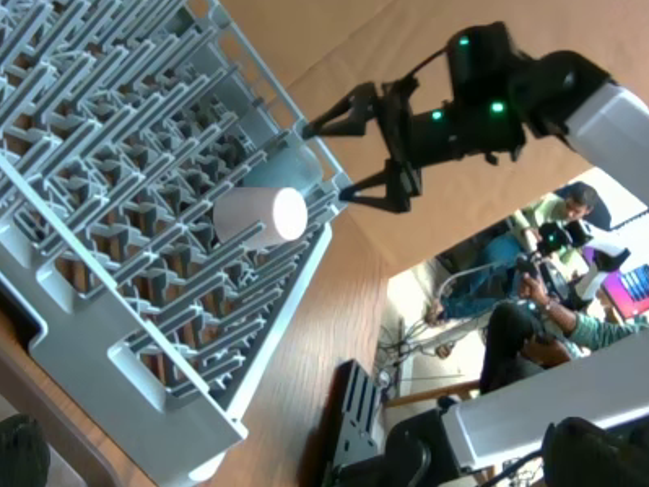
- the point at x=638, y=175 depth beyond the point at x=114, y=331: 10.5 cm
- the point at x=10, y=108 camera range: 42.1 cm
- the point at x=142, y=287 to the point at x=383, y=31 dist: 58.4 cm
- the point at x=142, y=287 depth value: 48.6 cm
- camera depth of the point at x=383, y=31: 84.9 cm
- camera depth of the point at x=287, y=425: 56.3 cm
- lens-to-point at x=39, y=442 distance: 9.2 cm
